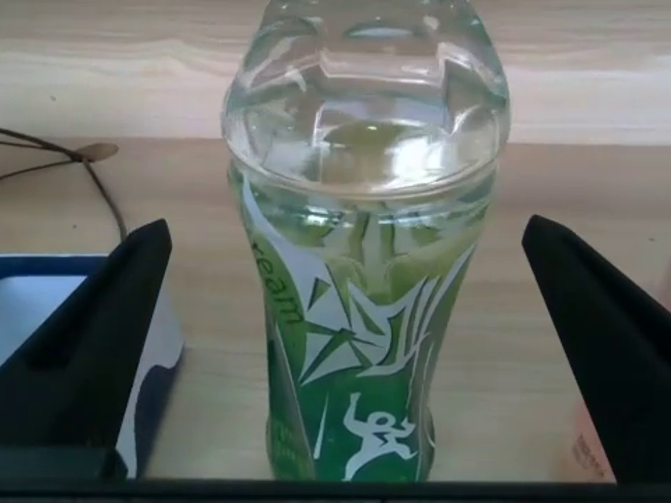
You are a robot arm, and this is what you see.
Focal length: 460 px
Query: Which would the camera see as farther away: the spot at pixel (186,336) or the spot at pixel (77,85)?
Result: the spot at pixel (77,85)
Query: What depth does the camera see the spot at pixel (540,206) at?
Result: 0.371 m
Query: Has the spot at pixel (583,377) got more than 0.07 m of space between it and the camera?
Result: yep
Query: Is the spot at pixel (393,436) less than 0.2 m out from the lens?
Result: yep
